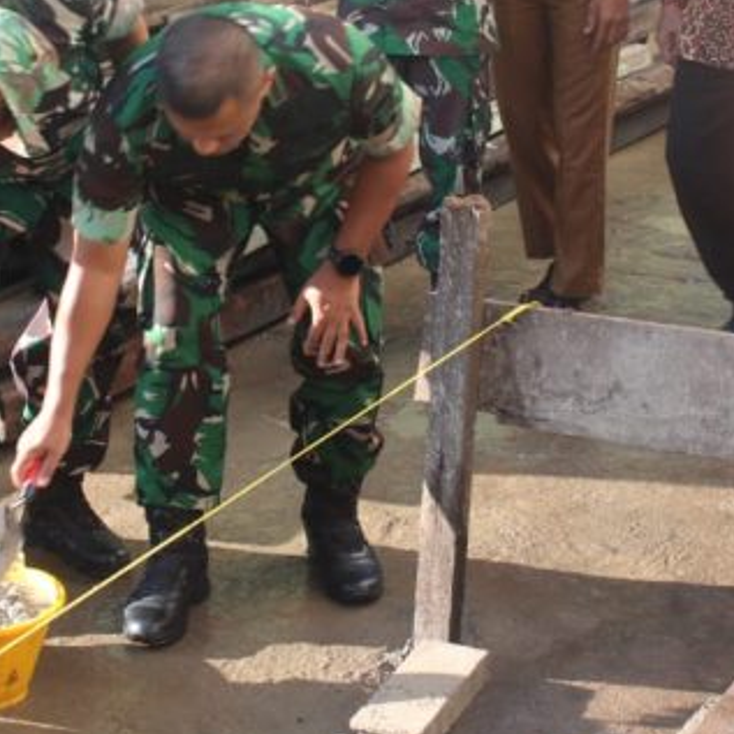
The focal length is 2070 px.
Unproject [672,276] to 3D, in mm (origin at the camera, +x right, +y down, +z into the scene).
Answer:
(1082, -320, 7331)

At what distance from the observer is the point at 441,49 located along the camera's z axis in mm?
6061

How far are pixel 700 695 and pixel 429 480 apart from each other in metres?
0.76

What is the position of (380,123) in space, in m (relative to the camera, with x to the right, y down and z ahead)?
(0.03, -0.53, 4.49)

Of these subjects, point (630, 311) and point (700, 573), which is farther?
point (630, 311)

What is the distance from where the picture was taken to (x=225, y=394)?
4830 mm

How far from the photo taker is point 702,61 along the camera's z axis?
609 cm

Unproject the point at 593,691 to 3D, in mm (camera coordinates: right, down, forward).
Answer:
(500, 714, 4603)

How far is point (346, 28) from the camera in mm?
4425

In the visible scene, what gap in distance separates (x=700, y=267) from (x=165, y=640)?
10.9 ft

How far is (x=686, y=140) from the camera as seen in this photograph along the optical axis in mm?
6237

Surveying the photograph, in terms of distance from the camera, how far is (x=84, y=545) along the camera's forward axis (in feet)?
16.7

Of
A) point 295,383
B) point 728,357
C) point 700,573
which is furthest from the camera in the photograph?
point 295,383

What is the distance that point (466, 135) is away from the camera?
616 centimetres

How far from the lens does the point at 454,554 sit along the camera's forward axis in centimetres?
457

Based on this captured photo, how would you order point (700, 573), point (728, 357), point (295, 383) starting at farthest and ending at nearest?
point (295, 383)
point (700, 573)
point (728, 357)

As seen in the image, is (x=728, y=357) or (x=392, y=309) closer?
(x=728, y=357)

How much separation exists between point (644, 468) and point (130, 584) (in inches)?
61.5

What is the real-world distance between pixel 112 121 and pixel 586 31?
8.61 feet

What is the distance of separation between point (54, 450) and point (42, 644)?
0.68 meters

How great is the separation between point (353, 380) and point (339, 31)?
0.89m

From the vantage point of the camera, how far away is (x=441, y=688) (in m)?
4.45

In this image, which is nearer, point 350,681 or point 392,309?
point 350,681
